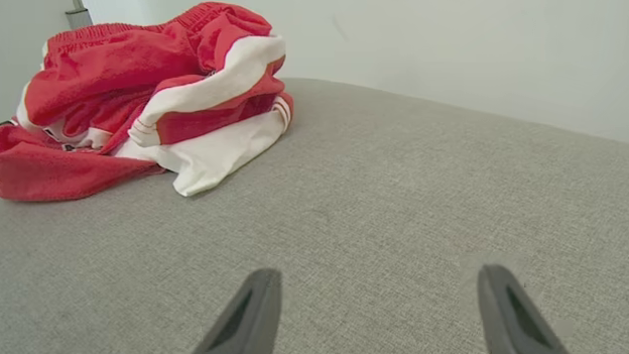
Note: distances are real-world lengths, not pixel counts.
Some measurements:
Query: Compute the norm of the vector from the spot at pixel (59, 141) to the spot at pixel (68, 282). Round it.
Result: 0.16 m
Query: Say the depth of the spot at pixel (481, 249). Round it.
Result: 0.26 m
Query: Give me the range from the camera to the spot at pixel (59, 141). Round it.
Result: 0.43 m
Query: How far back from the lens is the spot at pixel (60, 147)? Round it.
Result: 0.43 m
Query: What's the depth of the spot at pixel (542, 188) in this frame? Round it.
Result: 0.31 m
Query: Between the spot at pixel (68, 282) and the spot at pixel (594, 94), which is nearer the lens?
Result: the spot at pixel (68, 282)
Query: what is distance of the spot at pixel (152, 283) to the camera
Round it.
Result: 0.29 m
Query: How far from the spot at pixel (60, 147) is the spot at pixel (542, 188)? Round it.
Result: 0.36 m
